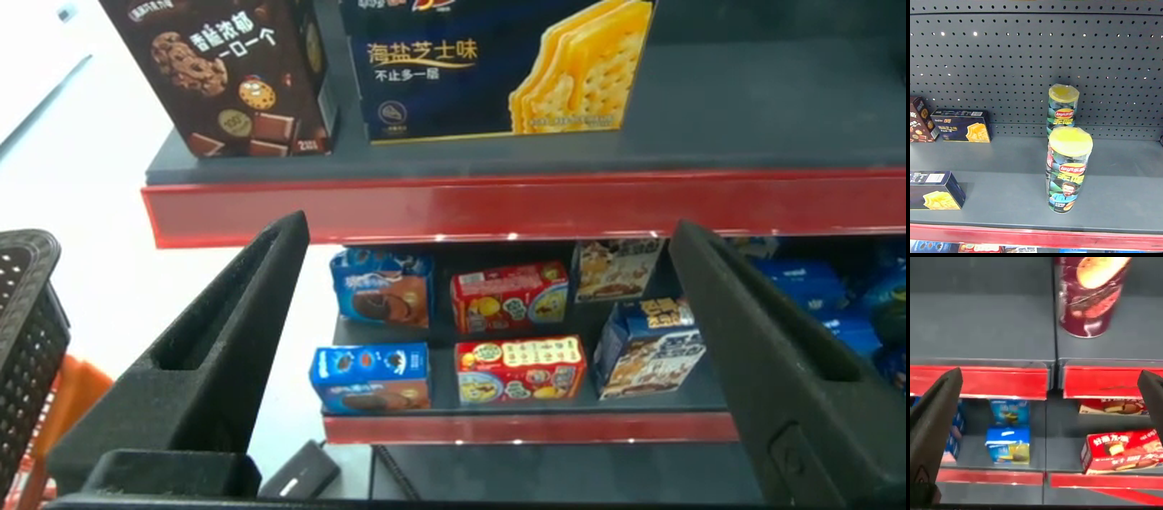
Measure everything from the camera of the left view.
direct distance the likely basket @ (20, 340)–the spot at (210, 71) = 21.7 cm
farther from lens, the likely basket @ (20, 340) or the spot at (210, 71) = The likely basket @ (20, 340)
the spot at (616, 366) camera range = 52.5 cm
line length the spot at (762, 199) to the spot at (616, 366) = 29.3 cm
